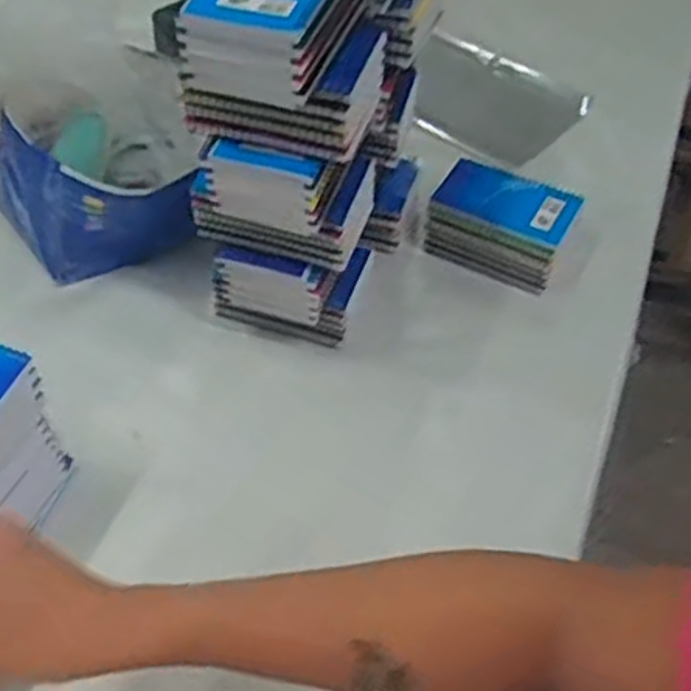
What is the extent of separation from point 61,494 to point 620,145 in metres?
0.84

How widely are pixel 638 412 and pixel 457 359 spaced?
130.6 centimetres

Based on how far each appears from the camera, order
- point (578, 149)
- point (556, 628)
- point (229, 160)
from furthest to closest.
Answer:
point (578, 149)
point (229, 160)
point (556, 628)

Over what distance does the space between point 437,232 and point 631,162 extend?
39.3 centimetres

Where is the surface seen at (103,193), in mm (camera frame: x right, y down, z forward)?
(-219, -137, 820)

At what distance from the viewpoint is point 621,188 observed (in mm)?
1195

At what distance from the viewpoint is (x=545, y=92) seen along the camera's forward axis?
1.19m

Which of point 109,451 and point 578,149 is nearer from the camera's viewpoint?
point 109,451

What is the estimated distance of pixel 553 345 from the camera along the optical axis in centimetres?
92.5

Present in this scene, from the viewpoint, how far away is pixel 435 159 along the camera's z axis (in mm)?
1130

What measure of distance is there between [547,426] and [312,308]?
255 mm

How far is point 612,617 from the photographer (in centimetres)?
42.4

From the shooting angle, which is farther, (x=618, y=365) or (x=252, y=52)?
(x=618, y=365)

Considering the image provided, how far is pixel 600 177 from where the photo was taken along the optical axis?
1175mm

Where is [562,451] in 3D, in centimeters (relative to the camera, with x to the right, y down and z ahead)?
(20.4, 10.0, 87.0)

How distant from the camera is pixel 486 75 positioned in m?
1.18

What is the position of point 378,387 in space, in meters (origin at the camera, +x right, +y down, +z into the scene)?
(0.031, 0.040, 0.877)

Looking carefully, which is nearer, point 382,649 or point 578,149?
point 382,649

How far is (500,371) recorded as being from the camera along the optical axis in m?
0.89

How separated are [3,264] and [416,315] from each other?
0.42 metres

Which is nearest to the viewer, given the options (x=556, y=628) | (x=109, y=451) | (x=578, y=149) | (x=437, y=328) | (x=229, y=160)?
(x=556, y=628)

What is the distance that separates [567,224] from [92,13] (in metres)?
0.52

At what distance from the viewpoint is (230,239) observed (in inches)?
30.66
